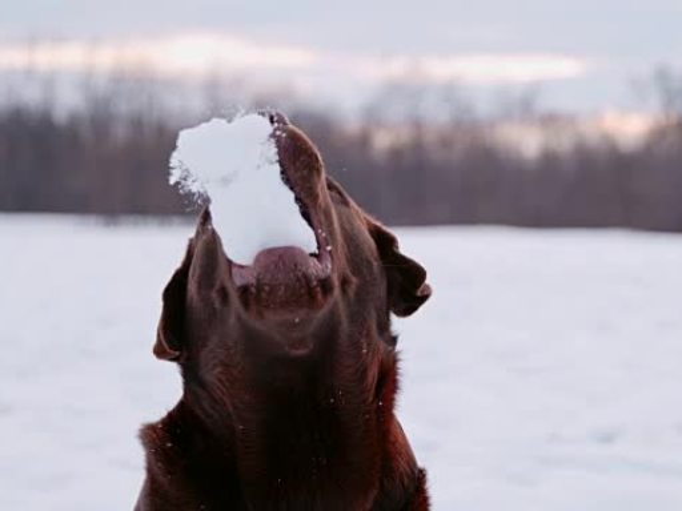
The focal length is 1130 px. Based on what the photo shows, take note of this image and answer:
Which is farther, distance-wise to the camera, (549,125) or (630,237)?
(549,125)

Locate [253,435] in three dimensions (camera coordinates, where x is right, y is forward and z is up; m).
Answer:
(-0.20, 2.63, -0.42)

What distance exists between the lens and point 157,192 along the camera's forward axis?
54.1 metres

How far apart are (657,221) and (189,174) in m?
58.8

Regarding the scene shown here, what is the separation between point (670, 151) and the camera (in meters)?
62.6

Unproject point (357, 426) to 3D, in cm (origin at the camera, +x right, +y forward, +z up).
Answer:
(4, 274, -42)

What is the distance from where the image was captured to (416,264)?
9.84ft

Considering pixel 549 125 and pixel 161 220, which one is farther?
pixel 549 125

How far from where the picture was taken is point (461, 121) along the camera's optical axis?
68.4m

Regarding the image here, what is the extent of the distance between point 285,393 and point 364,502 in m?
0.35

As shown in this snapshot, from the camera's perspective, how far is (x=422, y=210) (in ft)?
210

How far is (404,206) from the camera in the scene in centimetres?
6429

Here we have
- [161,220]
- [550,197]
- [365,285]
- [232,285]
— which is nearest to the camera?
[232,285]

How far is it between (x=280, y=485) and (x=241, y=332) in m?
0.43

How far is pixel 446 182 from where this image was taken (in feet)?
215

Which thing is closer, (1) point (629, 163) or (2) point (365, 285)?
(2) point (365, 285)

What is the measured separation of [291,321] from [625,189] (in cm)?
6062

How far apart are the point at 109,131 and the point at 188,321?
201 feet

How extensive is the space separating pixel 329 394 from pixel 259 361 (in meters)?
0.23

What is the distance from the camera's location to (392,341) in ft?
9.51

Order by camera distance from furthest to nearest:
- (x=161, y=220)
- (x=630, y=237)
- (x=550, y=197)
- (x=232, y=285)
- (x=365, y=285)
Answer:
(x=550, y=197) > (x=161, y=220) > (x=630, y=237) > (x=365, y=285) > (x=232, y=285)

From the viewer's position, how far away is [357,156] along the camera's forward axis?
206 ft

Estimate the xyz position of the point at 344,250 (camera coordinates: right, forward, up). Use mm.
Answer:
(8, 2605, 11)
